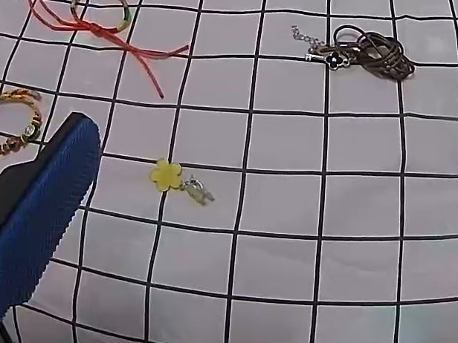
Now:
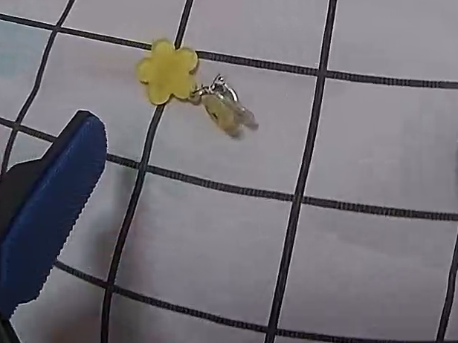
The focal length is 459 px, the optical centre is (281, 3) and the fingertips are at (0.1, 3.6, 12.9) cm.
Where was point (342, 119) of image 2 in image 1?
[256, 192]
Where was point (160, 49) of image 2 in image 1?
[161, 163]
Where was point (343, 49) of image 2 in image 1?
[254, 156]
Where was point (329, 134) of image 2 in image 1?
[249, 200]
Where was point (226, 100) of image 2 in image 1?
[197, 187]
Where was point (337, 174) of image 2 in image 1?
[257, 219]
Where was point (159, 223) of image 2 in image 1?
[168, 248]
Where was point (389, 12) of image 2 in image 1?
[279, 135]
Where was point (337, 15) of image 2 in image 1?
[251, 139]
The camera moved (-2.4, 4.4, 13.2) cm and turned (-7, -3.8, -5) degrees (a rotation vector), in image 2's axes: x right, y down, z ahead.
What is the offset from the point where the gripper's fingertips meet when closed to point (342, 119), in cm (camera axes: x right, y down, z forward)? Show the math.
Match in image 1: (256, 192)
Lens distortion: too large to triangulate
Estimated depth ≈ 12.8 cm
Right of the camera = (x − centre x) × depth ÷ focal length = (342 − 281) × 12.8 ÷ 459 = 1.7 cm
Down from the camera = (y − centre y) × depth ÷ focal length = (119 − 3) × 12.8 ÷ 459 = 3.2 cm
Offset = (right, down, depth) − fingertips = (1.7, 3.2, 12.8) − (0.1, 3.6, 12.9) = (1.6, -0.4, -0.1) cm
Is that point where the fingertips would close? yes
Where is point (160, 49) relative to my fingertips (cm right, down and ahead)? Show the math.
Match in image 1: (161, 163)
Lens distortion: too large to triangulate
Estimated depth ≈ 14.3 cm
Right of the camera = (x − centre x) × depth ÷ focal length = (160 − 281) × 14.3 ÷ 459 = -3.8 cm
Down from the camera = (y − centre y) × depth ÷ focal length = (49 − 3) × 14.3 ÷ 459 = 1.4 cm
Offset = (right, down, depth) − fingertips = (-3.8, 1.4, 14.3) − (0.1, 3.6, 12.9) = (-3.9, -2.2, 1.4) cm
Is that point where the fingertips would close? no
